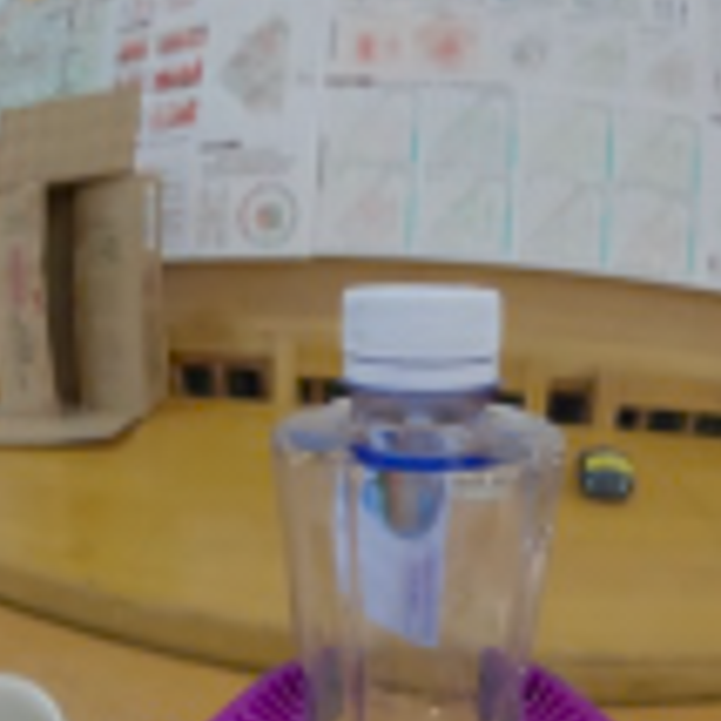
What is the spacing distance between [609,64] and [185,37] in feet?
1.946

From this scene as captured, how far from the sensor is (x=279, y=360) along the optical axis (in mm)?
810

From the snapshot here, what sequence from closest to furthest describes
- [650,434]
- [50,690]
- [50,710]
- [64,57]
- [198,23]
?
[50,710] → [50,690] → [650,434] → [198,23] → [64,57]

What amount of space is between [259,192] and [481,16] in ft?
1.247

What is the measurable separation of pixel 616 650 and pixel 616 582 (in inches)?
3.09

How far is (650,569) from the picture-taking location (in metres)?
0.384

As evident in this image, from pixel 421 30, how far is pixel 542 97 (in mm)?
183

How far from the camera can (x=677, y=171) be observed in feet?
2.166

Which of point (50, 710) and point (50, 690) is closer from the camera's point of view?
point (50, 710)

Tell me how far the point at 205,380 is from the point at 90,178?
1.147ft

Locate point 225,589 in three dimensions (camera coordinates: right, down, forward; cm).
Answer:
(-9.2, 14.9, 36.4)

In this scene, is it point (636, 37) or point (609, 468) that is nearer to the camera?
point (609, 468)

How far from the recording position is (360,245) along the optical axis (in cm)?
76.3

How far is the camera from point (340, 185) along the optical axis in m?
0.751

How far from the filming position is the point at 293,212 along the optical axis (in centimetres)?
76.8

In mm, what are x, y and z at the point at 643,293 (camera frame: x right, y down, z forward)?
(366, -97, 707)

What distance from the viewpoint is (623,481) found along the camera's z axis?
49.5cm

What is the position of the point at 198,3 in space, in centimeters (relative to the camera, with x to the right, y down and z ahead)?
(-25.1, -54.1, 73.8)

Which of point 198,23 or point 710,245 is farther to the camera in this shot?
point 198,23

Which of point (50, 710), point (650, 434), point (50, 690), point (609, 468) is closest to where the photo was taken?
point (50, 710)

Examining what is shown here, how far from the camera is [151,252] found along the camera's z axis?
2.340ft

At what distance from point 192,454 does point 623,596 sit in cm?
44.2

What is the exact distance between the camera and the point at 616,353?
2.381 feet
